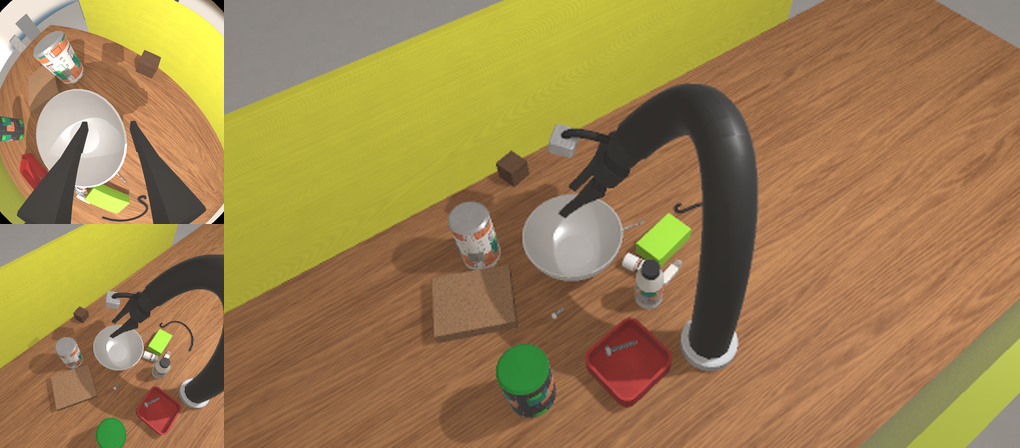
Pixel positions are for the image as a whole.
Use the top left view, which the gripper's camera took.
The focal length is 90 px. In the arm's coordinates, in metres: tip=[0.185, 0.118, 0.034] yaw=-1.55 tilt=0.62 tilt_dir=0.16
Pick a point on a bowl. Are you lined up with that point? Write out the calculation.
Bowl: pixel (99, 139)
Spot straight below the gripper: (111, 126)
Offset right in the image ≈ -0.026 m
Offset up in the image ≈ -0.028 m
Image right, in the arm's axes = (cos(yaw), sin(yaw)) = (cos(-1.55), sin(-1.55)) = (0.021, -1.000)
Image up, in the arm's axes = (-sin(yaw), cos(yaw)) = (1.000, 0.021)
Move = offset right * image right + offset up * image up = -0.026 * (0.021, -1.000) + (-0.028) * (1.000, 0.021) = (-0.029, 0.025) m
Target = tip + move = (0.185, 0.118) + (-0.029, 0.025) = (0.156, 0.143) m
Length of the move = sqrt((-0.029)^2 + 0.025^2) = 0.038 m
Lined up (within 0.02 m)? 0.038 >= 0.02, so no
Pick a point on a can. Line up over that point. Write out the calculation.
Can: pixel (59, 57)
Spot straight below the gripper: (111, 126)
Offset right in the image ≈ -0.080 m
Offset up in the image ≈ 0.109 m
Image right, in the arm's axes = (cos(yaw), sin(yaw)) = (cos(-1.55), sin(-1.55)) = (0.021, -1.000)
Image up, in the arm's axes = (-sin(yaw), cos(yaw)) = (1.000, 0.021)
Move = offset right * image right + offset up * image up = -0.080 * (0.021, -1.000) + 0.109 * (1.000, 0.021) = (0.107, 0.082) m
Target = tip + move = (0.185, 0.118) + (0.107, 0.082) = (0.292, 0.200) m
Length of the move = sqrt(0.107^2 + 0.082^2) = 0.135 m
Already lined up (within 0.02 m)? 0.135 >= 0.02, so no
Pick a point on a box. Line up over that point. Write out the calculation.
Box: pixel (42, 88)
Spot straight below the gripper: (111, 126)
Offset right in the image ≈ -0.178 m
Offset up in the image ≈ 0.092 m
Image right, in the arm's axes = (cos(yaw), sin(yaw)) = (cos(-1.55), sin(-1.55)) = (0.021, -1.000)
Image up, in the arm's axes = (-sin(yaw), cos(yaw)) = (1.000, 0.021)
Move = offset right * image right + offset up * image up = -0.178 * (0.021, -1.000) + 0.092 * (1.000, 0.021) = (0.088, 0.180) m
Target = tip + move = (0.185, 0.118) + (0.088, 0.180) = (0.273, 0.298) m
Length of the move = sqrt(0.088^2 + 0.180^2) = 0.200 m
Already lined up (within 0.02 m)? 0.200 >= 0.02, so no
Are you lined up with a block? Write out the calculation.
Block: pixel (148, 64)
Spot straight below the gripper: (111, 126)
Offset right in the image ≈ 0.079 m
Offset up in the image ≈ 0.119 m
Image right, in the arm's axes = (cos(yaw), sin(yaw)) = (cos(-1.55), sin(-1.55)) = (0.021, -1.000)
Image up, in the arm's axes = (-sin(yaw), cos(yaw)) = (1.000, 0.021)
Move = offset right * image right + offset up * image up = 0.079 * (0.021, -1.000) + 0.119 * (1.000, 0.021) = (0.121, -0.077) m
Target = tip + move = (0.185, 0.118) + (0.121, -0.077) = (0.306, 0.041) m
Length of the move = sqrt(0.121^2 + (-0.077)^2) = 0.143 m
Lined up (within 0.02 m)? 0.143 >= 0.02, so no
